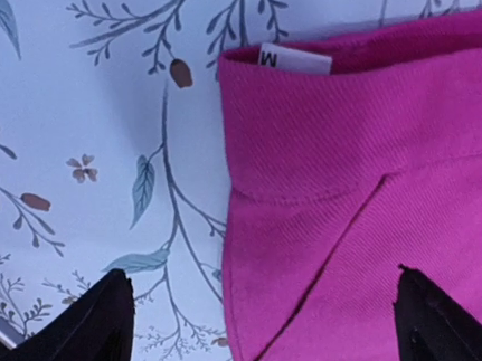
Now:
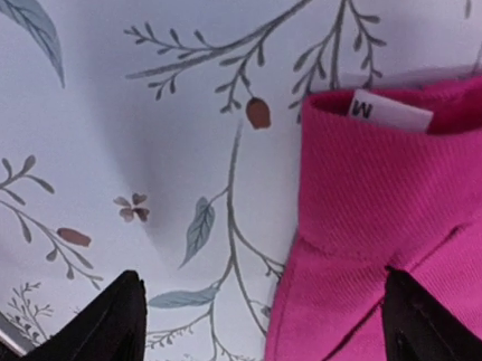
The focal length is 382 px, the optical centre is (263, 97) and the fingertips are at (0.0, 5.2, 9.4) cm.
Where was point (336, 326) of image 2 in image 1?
[283, 284]
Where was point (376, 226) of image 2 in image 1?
[293, 168]
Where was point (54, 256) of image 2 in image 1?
[20, 224]
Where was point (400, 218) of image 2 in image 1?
[315, 159]
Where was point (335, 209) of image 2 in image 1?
[254, 152]
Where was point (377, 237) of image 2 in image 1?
[297, 180]
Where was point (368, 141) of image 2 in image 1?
[273, 85]
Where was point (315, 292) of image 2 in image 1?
[255, 245]
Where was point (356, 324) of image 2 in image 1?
[307, 286]
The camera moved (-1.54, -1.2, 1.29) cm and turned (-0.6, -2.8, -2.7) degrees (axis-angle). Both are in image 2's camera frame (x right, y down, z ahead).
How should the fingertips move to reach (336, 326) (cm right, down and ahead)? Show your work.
Same point in image 1: (283, 284)
Lens distortion: too large to triangulate
Depth by eye ≈ 12.3 cm
Right of the camera ≈ 2.7 cm
Down from the camera ≈ 8.5 cm
Offset = (right, down, depth) − fingertips = (2.7, 8.5, 12.3) − (0.0, 5.2, 9.4) = (2.7, 3.3, 2.9) cm
Would the fingertips close on that exact spot? no
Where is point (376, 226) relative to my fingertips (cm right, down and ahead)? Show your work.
Same point in image 1: (293, 168)
Lens distortion: too large to triangulate
Depth by eye ≈ 9.4 cm
Right of the camera ≈ 3.0 cm
Down from the camera ≈ 3.4 cm
Offset = (right, down, depth) − fingertips = (3.0, 3.4, 9.4) − (0.0, 5.2, 9.4) = (3.0, -1.8, 0.0) cm
Would the fingertips close on that exact spot? maybe
